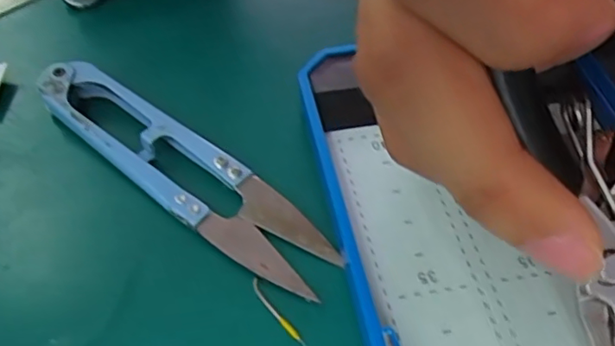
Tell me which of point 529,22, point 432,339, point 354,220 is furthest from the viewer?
point 354,220

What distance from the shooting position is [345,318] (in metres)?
0.140

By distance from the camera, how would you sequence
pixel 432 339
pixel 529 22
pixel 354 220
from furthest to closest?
pixel 354 220, pixel 432 339, pixel 529 22

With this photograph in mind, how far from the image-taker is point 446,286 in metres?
0.142

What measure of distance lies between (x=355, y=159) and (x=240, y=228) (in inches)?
1.47

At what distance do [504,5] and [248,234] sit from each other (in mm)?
87

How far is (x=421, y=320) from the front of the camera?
5.37 inches

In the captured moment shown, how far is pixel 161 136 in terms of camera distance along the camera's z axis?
16.8cm

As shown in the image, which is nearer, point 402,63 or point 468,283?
point 402,63

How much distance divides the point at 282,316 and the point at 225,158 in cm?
4.7

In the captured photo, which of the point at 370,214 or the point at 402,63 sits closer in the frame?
the point at 402,63

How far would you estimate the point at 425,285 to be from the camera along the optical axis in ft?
0.465

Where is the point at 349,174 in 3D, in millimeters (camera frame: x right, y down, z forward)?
(11, 0, 163)

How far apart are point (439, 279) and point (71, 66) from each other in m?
0.123

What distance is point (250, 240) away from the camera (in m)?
0.152

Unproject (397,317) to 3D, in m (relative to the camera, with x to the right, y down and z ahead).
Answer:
(0.020, 0.033, 0.137)

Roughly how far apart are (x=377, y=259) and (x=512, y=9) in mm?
73

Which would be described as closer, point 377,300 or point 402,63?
point 402,63

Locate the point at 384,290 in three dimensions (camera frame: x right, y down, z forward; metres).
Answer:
(0.018, 0.027, 0.141)

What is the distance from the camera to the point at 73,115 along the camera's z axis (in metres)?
0.169

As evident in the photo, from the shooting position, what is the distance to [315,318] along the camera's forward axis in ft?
0.459

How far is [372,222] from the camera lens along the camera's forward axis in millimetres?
153
